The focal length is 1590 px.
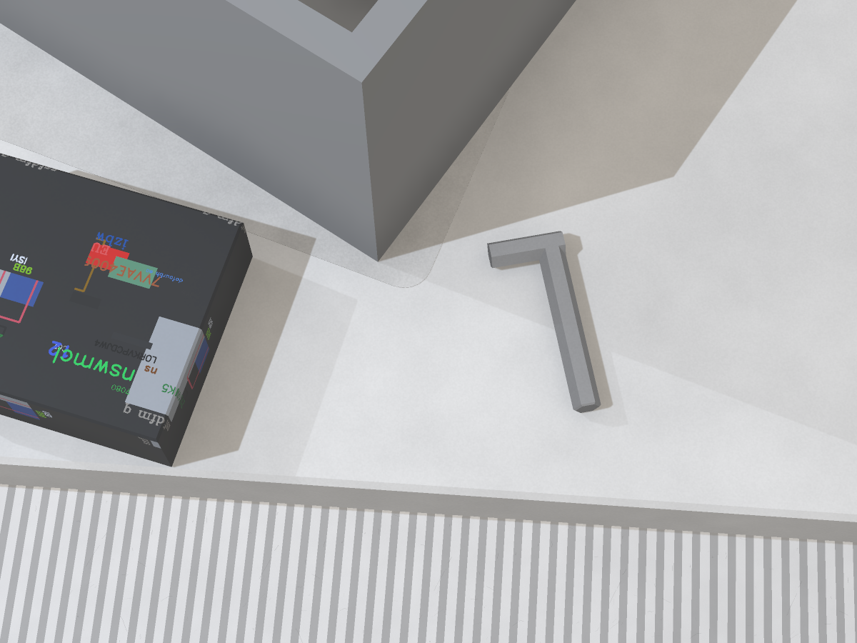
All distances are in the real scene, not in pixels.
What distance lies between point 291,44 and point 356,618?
3.488 ft

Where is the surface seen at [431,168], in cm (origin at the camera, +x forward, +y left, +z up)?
(52.8, -0.1, 5.1)

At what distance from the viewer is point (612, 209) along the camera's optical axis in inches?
21.29

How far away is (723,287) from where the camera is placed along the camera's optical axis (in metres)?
0.530

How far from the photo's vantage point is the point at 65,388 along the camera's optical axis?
1.603 ft

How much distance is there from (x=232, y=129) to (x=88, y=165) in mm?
64

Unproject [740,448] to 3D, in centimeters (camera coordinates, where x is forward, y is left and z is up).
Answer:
(51.0, -10.0, -4.1)

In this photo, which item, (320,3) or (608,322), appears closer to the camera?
(608,322)

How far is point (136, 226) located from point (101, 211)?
13 millimetres

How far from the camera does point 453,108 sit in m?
0.512

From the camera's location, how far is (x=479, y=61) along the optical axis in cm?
50.7

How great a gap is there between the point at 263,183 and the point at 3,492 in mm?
1022

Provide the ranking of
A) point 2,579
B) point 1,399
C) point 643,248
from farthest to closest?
point 2,579
point 643,248
point 1,399

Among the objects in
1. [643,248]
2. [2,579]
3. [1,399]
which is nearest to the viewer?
[1,399]

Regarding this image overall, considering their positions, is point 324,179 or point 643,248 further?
point 643,248

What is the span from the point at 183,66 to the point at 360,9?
95mm

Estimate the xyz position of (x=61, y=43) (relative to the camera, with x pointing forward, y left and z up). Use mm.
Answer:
(547, 127, 96)

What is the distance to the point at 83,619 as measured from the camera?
1436mm

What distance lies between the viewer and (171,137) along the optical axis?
1.810ft

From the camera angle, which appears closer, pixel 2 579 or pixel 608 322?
pixel 608 322

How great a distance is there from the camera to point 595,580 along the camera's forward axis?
1.446 metres

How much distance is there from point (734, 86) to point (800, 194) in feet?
0.152

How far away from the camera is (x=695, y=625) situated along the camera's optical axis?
4.695 ft
